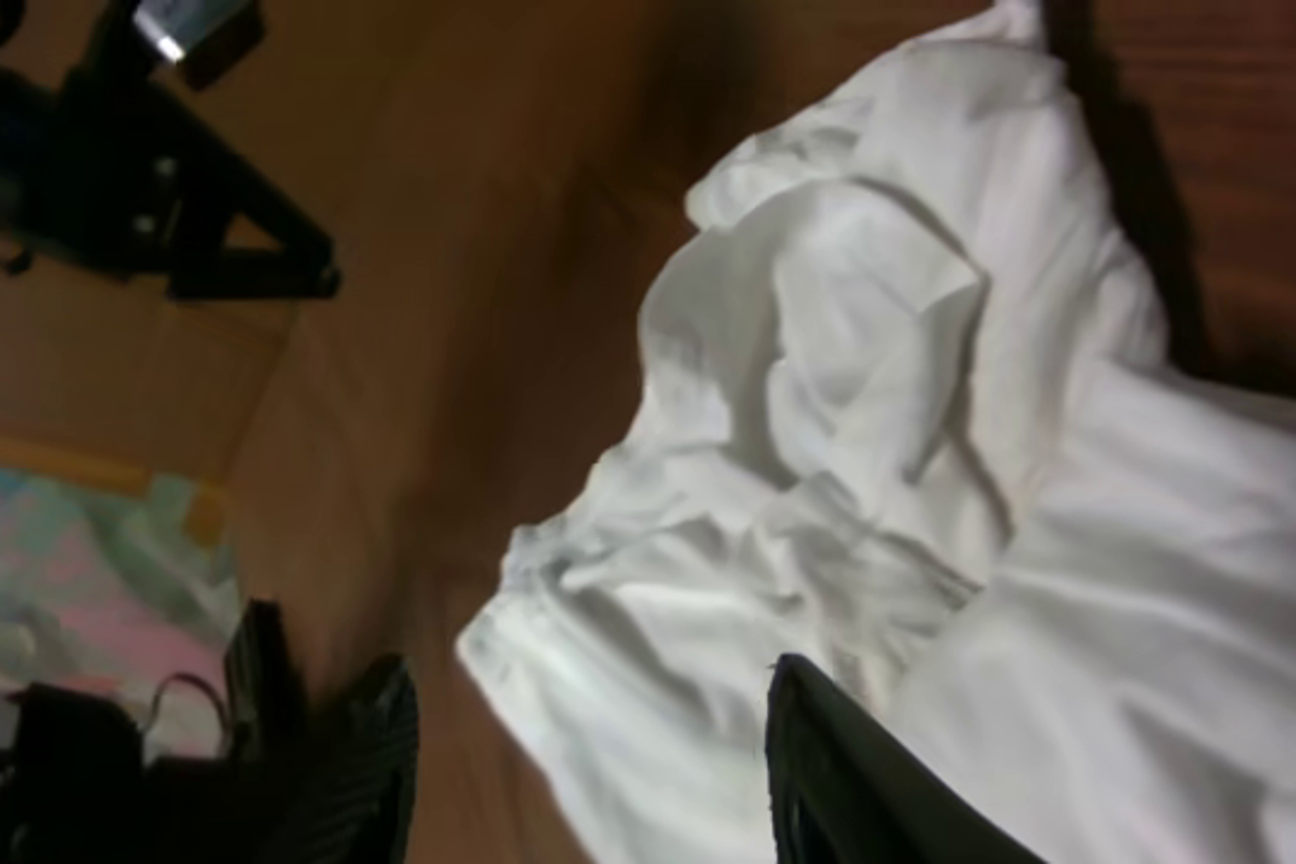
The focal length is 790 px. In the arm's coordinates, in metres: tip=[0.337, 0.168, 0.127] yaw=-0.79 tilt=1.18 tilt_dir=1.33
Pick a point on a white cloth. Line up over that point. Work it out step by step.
White cloth: pixel (920, 435)
Where the gripper would land: (999, 763)
Gap right in the image ≈ -0.007 m
Gap up in the image ≈ 0.078 m
Image right, in the arm's axes = (cos(yaw), sin(yaw)) = (cos(-0.79), sin(-0.79)) = (0.704, -0.710)
Image up, in the arm's axes = (-sin(yaw), cos(yaw)) = (0.710, 0.704)
Move = gap right · image right + gap up · image up = -0.007 · (0.704, -0.710) + 0.078 · (0.710, 0.704) = (0.050, 0.060) m
Goal = tip + move = (0.337, 0.168) + (0.050, 0.060) = (0.387, 0.228) m
Distance to move = √(0.050² + 0.060²) = 0.078 m
Lined up before the move (within 0.02 m)? 0.078 ≥ 0.02, so no
